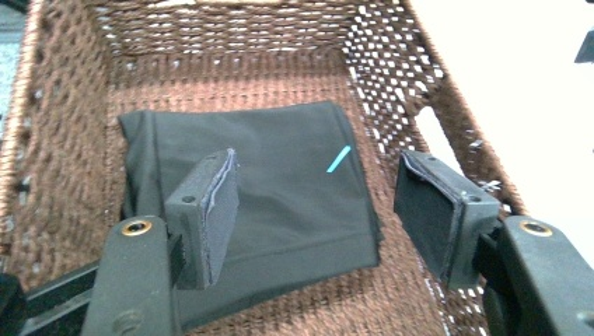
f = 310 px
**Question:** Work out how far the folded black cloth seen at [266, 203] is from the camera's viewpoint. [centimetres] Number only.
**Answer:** 23.7

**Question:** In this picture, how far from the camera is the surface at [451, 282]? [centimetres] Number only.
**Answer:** 7.9

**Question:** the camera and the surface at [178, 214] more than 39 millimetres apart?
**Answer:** yes

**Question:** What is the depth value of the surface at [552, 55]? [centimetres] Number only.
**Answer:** 46.2

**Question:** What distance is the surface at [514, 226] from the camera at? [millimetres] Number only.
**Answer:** 68

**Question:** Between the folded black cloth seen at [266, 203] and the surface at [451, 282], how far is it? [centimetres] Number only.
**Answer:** 17.1

